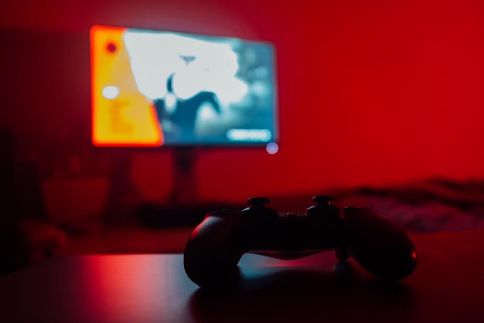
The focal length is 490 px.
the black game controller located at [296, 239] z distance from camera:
34.0 centimetres
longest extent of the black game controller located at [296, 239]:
15.4 centimetres
